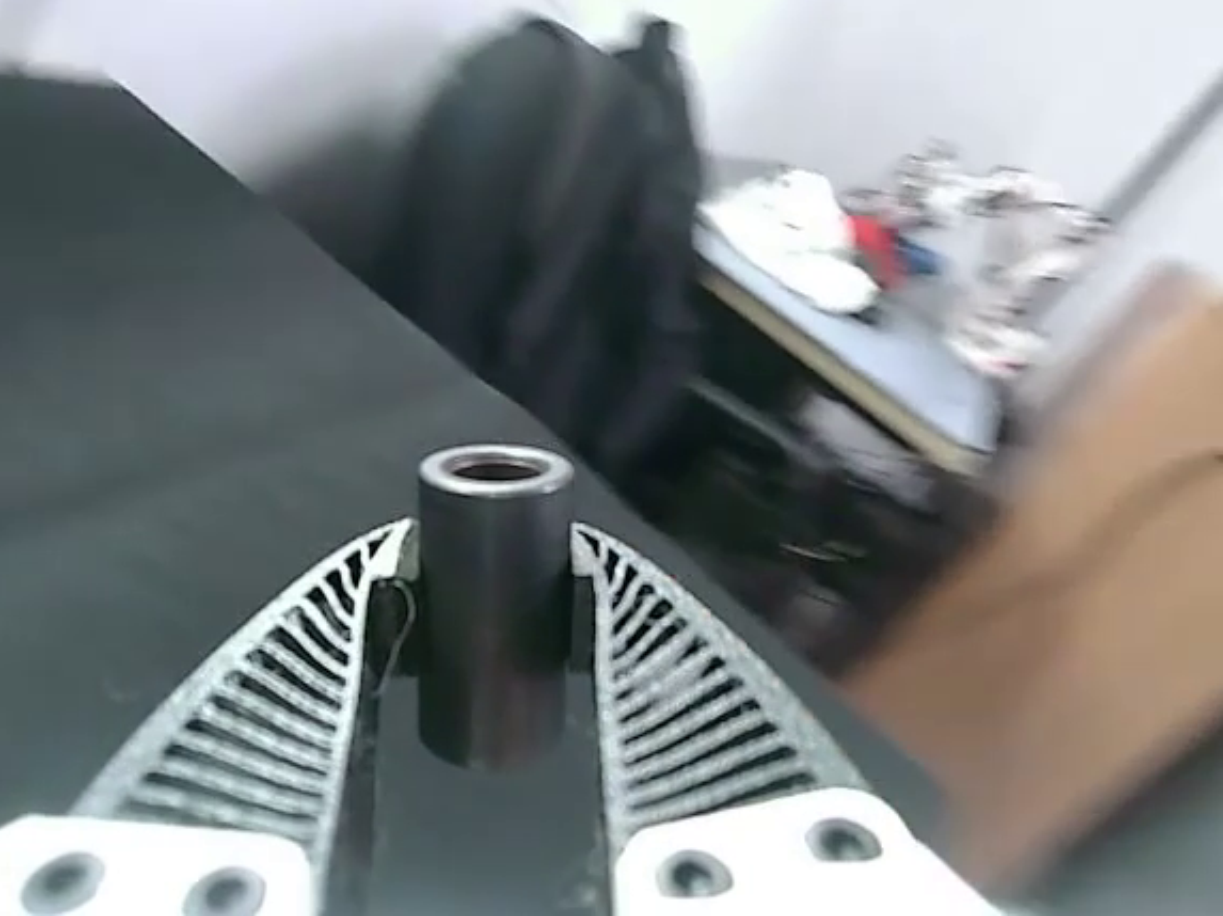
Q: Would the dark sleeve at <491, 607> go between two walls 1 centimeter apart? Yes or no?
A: no
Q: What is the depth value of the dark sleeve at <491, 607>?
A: Maybe 12.3 centimeters.
